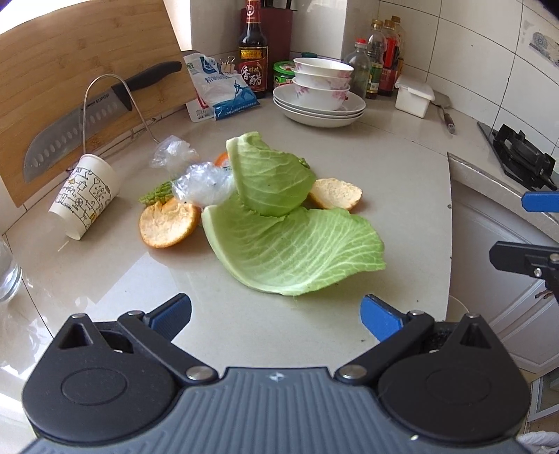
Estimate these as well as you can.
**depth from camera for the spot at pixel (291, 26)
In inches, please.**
It's roughly 19.6 in from the lens.

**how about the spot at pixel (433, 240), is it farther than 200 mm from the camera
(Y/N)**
Y.

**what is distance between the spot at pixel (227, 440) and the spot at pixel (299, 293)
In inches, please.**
Roughly 6.1 in in a straight line.

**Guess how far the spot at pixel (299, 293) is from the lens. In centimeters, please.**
I'd say 19.2 cm.

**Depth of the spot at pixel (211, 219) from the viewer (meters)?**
Estimated at 0.211 m.

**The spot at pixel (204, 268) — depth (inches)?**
Maybe 9.1 in.

